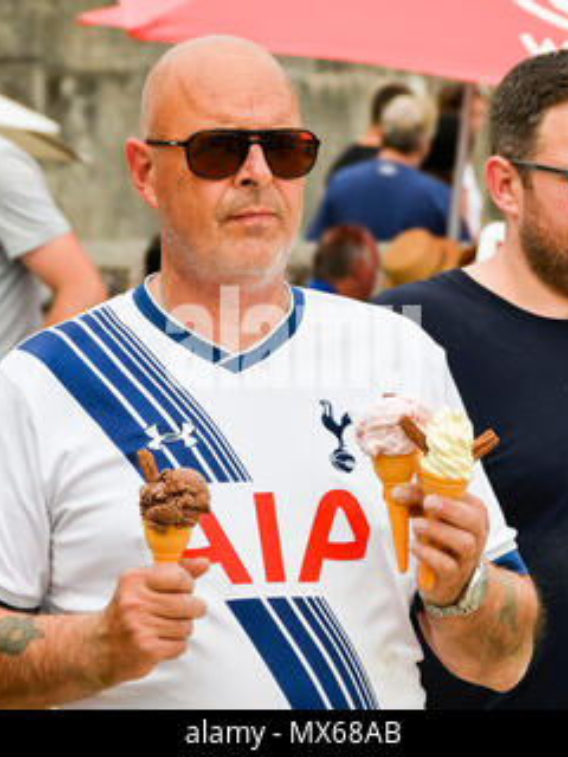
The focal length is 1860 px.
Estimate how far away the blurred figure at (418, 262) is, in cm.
663.3
